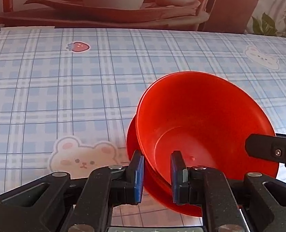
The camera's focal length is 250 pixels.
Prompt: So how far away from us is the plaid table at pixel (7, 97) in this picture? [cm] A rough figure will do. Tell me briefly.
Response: Roughly 26 centimeters from the viewpoint.

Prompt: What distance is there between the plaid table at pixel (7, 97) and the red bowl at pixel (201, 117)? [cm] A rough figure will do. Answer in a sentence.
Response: The distance is about 21 centimeters.

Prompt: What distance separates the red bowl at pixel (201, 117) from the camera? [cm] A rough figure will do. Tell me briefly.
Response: 21 centimeters or so.

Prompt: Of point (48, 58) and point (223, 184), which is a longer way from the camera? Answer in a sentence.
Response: Point (48, 58) is further.

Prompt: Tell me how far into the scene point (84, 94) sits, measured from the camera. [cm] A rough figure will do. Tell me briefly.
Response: Around 28 centimeters.

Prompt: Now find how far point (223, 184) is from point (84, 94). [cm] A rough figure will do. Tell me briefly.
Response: Estimated: 22 centimeters.

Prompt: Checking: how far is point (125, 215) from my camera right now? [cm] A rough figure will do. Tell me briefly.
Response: Maybe 20 centimeters.

